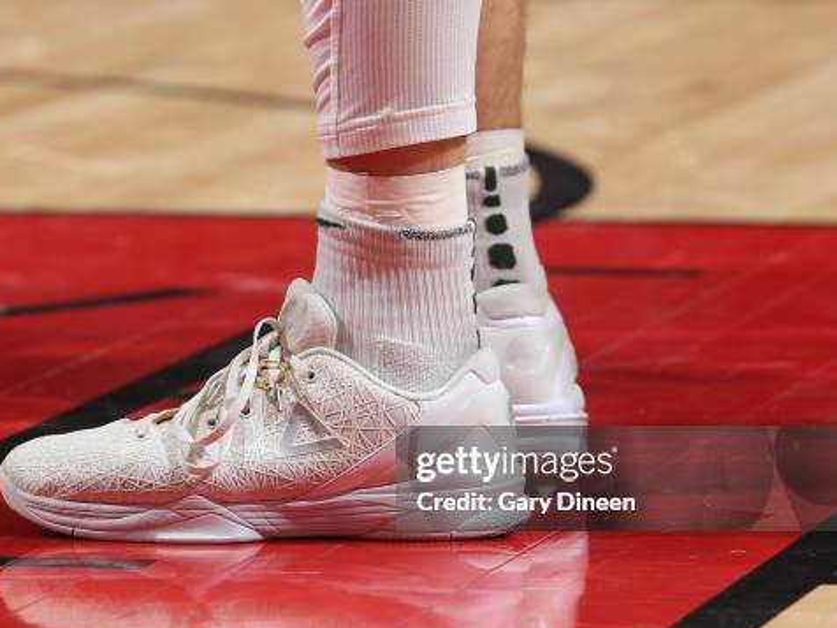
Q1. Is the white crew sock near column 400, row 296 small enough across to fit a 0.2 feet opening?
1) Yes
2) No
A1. 2

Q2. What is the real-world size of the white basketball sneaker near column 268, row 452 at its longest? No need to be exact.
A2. 1 foot

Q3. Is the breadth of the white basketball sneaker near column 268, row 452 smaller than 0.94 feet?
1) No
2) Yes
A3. 2

